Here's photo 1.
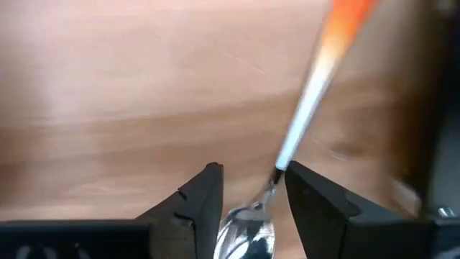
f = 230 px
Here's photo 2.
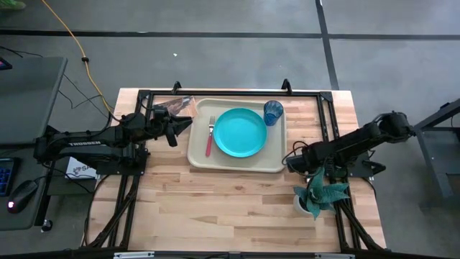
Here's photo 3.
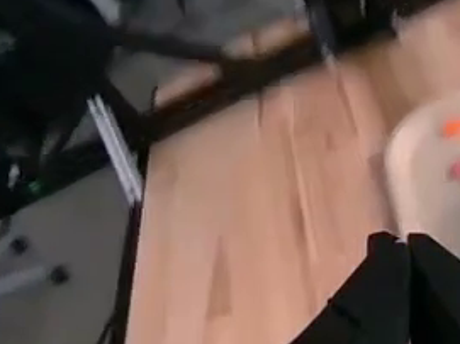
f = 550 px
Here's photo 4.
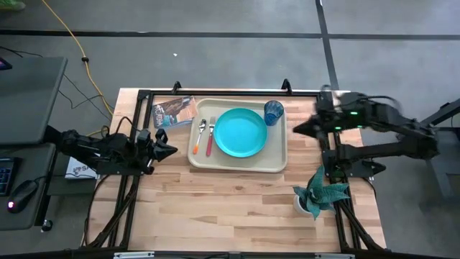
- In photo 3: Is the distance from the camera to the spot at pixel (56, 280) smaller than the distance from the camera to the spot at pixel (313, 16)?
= No.
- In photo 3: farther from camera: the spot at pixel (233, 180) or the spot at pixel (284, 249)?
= spot at pixel (233, 180)
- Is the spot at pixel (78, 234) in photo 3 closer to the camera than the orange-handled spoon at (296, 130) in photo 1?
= No.
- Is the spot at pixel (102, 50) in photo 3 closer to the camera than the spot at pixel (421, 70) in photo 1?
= No.
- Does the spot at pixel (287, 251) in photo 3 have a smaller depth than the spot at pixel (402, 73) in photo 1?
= No.
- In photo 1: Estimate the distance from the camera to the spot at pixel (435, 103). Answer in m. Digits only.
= 0.107
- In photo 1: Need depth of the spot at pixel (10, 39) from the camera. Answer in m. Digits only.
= 0.079
